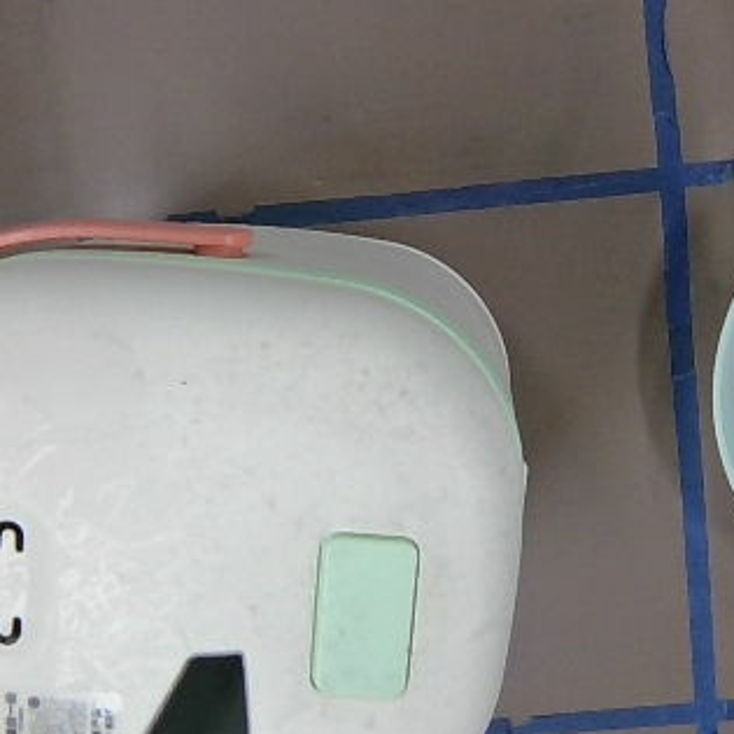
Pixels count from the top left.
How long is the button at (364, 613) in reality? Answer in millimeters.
46 millimeters

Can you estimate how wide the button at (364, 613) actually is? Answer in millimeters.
26 millimeters

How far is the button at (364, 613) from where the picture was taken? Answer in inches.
11.2 inches

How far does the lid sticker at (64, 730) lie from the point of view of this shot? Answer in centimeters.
29.0 centimeters

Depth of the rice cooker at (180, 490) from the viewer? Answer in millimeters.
281 millimeters

